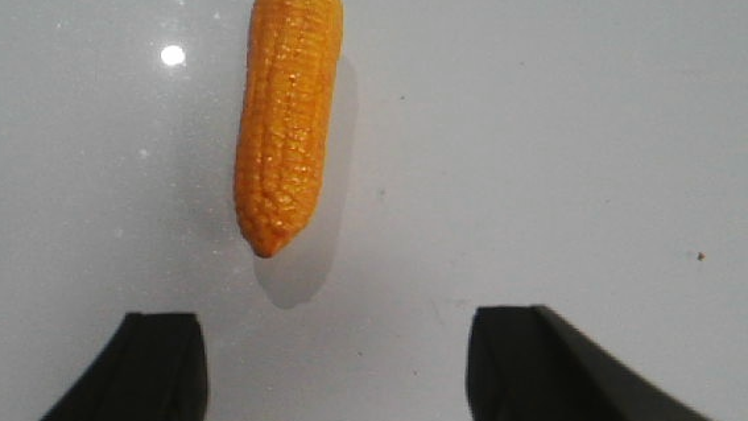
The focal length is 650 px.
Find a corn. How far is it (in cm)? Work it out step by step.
Position in the image: (297, 9)
Opposite edges: (242, 110), (328, 119)
Size in the image = √((328 − 242)² + (119 − 110)²) = 86 px
Real size ≈ 3.8 cm
Depth = focal length × real size ÷ size in the image = 650 × 3.8 ÷ 86 = 28.7 cm
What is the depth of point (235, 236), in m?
0.30
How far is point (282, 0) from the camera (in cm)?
29.6
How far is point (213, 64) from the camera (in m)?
0.33
